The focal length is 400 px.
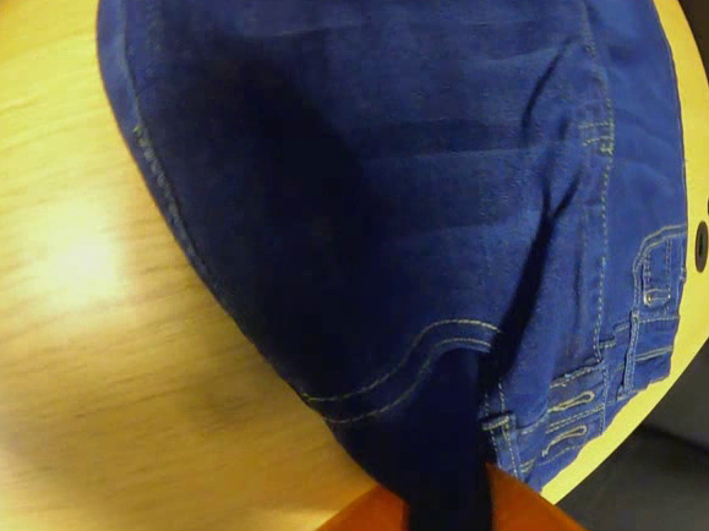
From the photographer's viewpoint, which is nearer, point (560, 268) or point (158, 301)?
point (158, 301)

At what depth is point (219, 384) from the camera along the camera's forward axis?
0.328ft

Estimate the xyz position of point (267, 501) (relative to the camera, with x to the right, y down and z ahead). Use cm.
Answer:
(-3.4, 8.6, 10.7)

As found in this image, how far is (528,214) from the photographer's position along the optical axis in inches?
5.04

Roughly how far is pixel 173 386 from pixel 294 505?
6.4cm

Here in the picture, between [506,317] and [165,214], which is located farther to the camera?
[506,317]

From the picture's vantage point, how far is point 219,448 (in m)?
0.10

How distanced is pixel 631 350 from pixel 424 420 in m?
0.16

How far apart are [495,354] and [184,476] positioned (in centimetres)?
11.6

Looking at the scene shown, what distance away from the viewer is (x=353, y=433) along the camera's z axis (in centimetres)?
11.2

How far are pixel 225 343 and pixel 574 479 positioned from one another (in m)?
0.26

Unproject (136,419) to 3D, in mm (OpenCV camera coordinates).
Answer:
(-63, 45, 89)

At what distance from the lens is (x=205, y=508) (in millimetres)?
97

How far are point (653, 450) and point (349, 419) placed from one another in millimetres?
615

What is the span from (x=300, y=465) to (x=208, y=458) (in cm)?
3.1

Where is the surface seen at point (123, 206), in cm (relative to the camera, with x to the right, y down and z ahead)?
(-5.8, -1.7, 8.5)

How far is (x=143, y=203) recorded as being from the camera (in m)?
0.09

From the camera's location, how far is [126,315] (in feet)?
0.29

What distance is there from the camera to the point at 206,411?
3.88 inches

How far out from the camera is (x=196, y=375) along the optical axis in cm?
9.7

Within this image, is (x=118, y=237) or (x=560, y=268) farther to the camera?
(x=560, y=268)
